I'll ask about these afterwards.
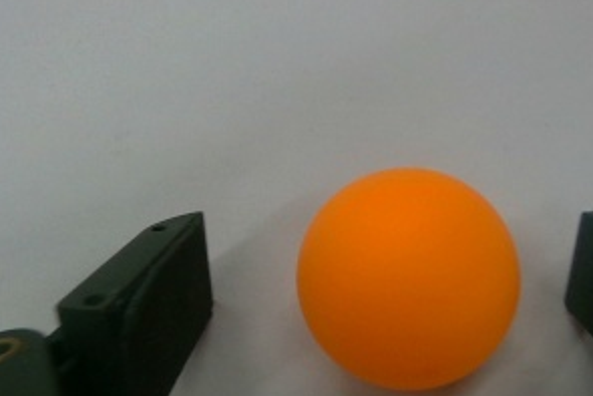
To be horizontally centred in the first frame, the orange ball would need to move left.
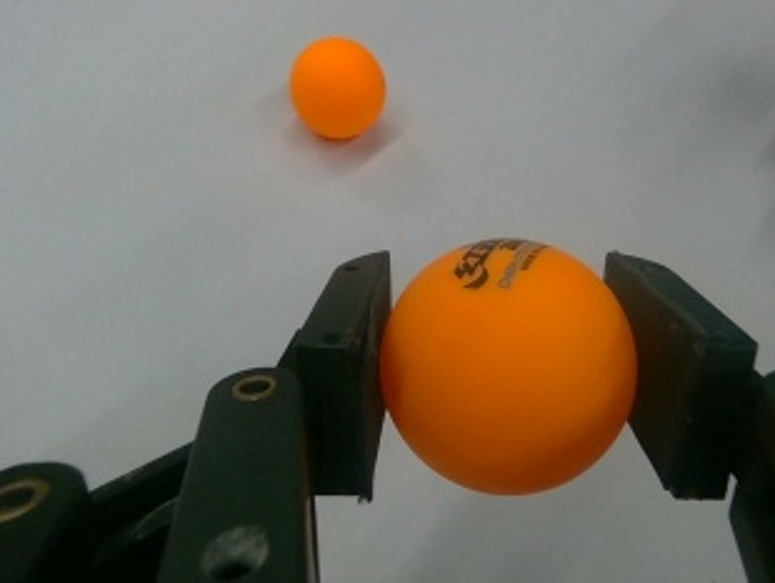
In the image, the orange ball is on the right.
